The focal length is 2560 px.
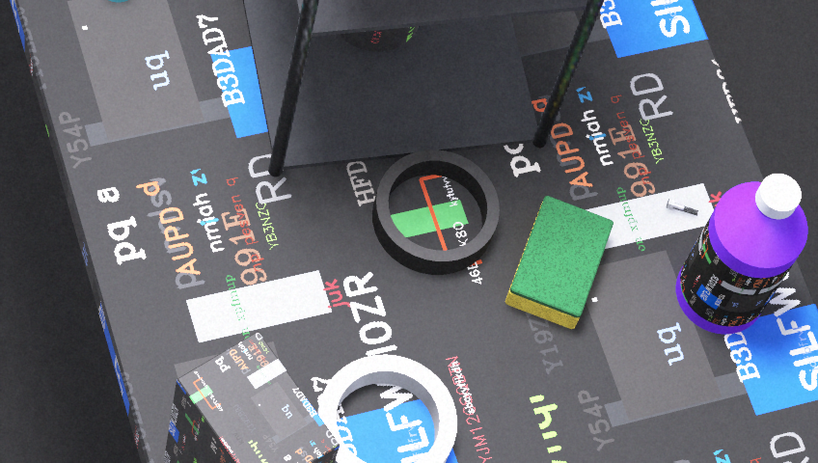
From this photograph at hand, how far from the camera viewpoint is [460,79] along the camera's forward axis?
2.02 meters

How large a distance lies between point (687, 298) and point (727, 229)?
0.360 feet

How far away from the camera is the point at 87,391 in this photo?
2553 mm

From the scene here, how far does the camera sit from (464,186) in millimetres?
1980

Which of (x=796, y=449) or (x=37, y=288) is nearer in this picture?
(x=796, y=449)

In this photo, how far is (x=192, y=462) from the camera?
5.853 ft

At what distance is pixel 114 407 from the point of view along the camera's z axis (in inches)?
100.38

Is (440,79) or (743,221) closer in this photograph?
(743,221)

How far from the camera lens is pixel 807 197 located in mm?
2768

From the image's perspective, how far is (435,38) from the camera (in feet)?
6.66

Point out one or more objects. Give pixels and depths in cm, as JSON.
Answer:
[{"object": "bottle", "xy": [743, 255], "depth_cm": 184.8}, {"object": "sponge", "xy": [559, 262], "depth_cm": 193.3}]

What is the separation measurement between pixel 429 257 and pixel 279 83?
19.0cm

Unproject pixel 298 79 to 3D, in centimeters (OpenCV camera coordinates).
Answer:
(-7.9, -10.8, 182.6)

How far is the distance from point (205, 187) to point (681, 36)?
41.2 cm

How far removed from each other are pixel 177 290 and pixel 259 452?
24.7cm

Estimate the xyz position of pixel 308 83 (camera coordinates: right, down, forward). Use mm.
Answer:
(-78, -115, 1995)

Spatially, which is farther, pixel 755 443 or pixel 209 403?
pixel 755 443

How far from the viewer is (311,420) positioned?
5.616 feet
